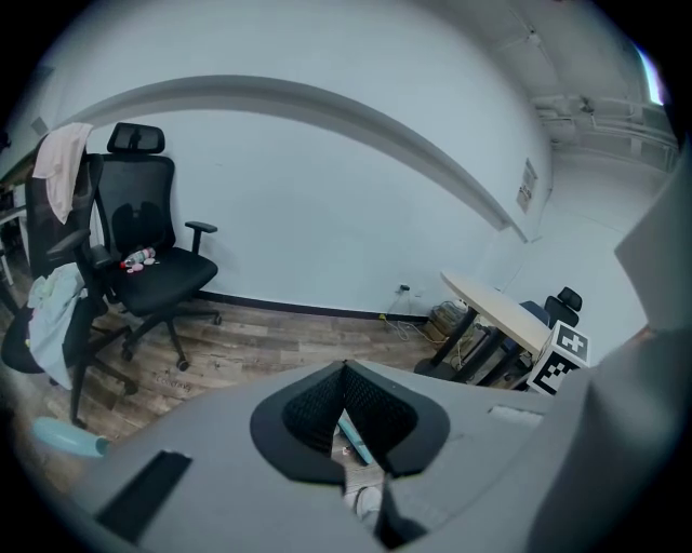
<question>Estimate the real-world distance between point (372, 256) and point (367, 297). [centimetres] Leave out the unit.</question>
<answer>39.0</answer>
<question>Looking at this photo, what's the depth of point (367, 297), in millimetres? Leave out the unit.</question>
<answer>1432</answer>
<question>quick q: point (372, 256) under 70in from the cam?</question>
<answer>Yep</answer>
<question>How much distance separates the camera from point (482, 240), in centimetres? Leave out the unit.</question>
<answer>143.6</answer>
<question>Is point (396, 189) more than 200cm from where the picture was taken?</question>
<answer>Nope</answer>
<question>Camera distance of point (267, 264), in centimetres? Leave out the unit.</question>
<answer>108.6</answer>
